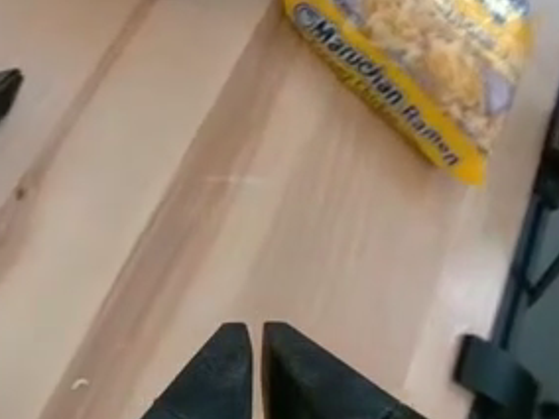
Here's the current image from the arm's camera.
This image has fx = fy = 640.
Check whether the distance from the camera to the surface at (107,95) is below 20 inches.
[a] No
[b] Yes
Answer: [b] Yes
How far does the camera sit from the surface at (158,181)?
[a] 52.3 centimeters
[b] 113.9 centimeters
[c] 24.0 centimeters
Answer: [c] 24.0 centimeters
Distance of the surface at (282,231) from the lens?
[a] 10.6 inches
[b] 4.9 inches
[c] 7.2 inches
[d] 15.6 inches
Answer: [a] 10.6 inches
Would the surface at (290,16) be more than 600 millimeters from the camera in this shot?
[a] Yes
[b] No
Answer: [b] No
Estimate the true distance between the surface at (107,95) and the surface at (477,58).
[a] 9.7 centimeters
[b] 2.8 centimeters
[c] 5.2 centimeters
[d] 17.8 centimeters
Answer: [d] 17.8 centimeters
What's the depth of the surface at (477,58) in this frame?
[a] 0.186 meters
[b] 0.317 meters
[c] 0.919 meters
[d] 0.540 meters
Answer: [b] 0.317 meters
